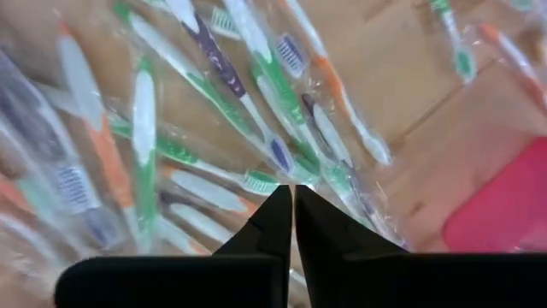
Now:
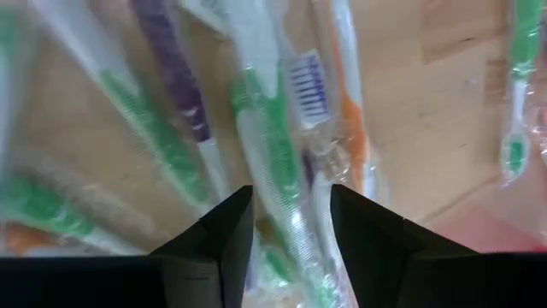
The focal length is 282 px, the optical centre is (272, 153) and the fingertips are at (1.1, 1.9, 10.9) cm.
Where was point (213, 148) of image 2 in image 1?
[247, 98]
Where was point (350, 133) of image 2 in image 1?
[324, 75]
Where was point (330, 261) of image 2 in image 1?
[342, 161]
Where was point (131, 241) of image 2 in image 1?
[218, 165]
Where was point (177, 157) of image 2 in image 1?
[230, 108]
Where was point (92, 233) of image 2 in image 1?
[198, 161]
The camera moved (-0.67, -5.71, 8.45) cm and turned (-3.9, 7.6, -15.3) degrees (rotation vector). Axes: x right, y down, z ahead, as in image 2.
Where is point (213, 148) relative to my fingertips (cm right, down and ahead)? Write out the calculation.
Match in image 1: (247, 98)
Lens distortion: small
Corrected for the turn = (247, 98) rotated by (3.9, -7.6, 15.3) degrees = (227, 67)
Parallax in y = 67 - 148 = -81 px
Pixels from centre = 67 - 153 = -86 px
Depth = (focal length × move down - pixels from centre × move ahead) / parallax = (282 × (-5.71) - (-86) × 8.45) / (-81) = (-1610.22 - (-726.7)) / (-81) = -883.52 / (-81) = 10.9 cm
Right of the camera = (x - centre x) × depth / focal length = (213 - 272) × 10.9 / 282 = -2.3 cm
Down from the camera = (y - centre y) × depth / focal length = (148 - 153) × 10.9 / 282 = -0.2 cm
Offset = (right, down, depth) - fingertips = (-2.3, -0.2, 10.9) - (1.1, 1.9, 10.9) = (-3.4, -2.1, 0.0) cm
Between the fingers? no
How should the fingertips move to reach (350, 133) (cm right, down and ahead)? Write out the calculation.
Match in image 1: (324, 75)
Lens distortion: small
Corrected for the turn = (324, 75) rotated by (3.9, -7.6, 15.3) degrees = (308, 68)
Parallax in y = 68 - 133 = -65 px
Pixels from centre = 68 - 153 = -85 px
Depth = (focal length × move down - pixels from centre × move ahead) / parallax = (282 × (-5.71) - (-85) × 8.45) / (-65) = (-1610.22 - (-718.25)) / (-65) = -891.97 / (-65) = 13.7 cm
Right of the camera = (x - centre x) × depth / focal length = (350 - 272) × 13.7 / 282 = 3.8 cm
Down from the camera = (y - centre y) × depth / focal length = (133 - 153) × 13.7 / 282 = -1.0 cm
Offset = (right, down, depth) - fingertips = (3.8, -1.0, 13.7) - (1.1, 1.9, 10.9) = (2.7, -2.9, 2.8) cm
Between the fingers? no
